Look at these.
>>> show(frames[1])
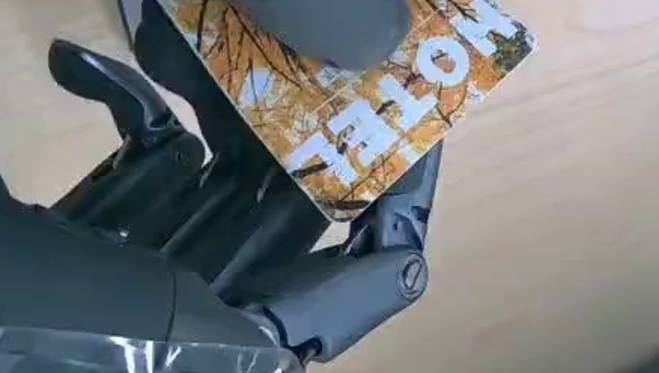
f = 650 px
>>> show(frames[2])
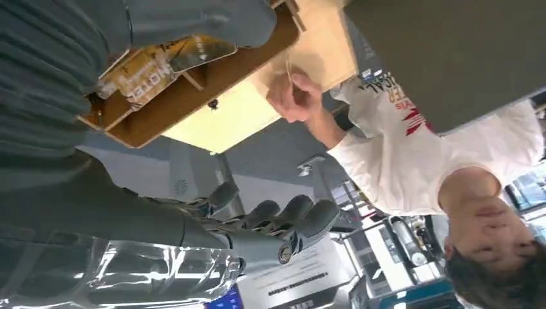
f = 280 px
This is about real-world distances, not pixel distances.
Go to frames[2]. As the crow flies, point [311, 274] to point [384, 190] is 494.9 cm.
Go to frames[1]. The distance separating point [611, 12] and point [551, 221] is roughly 11.2 cm.
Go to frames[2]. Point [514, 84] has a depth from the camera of 21.0 cm.
